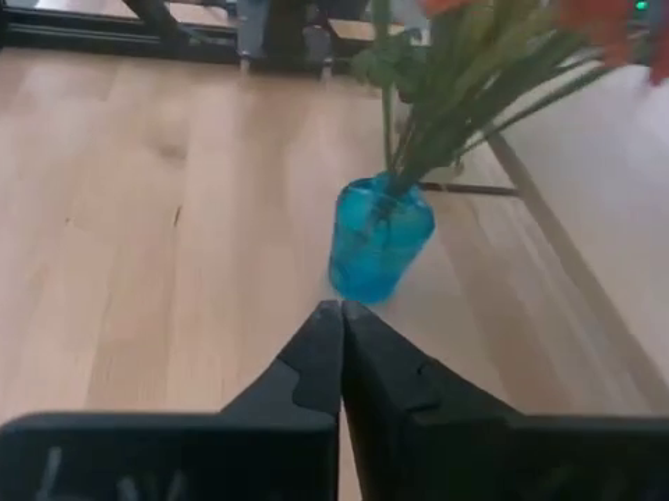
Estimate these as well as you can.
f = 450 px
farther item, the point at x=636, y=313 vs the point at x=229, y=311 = The point at x=229, y=311.
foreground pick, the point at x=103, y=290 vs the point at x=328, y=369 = The point at x=328, y=369.
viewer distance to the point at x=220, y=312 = 0.323 m.
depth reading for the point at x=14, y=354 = 0.268 m.
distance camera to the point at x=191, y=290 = 0.330 m.
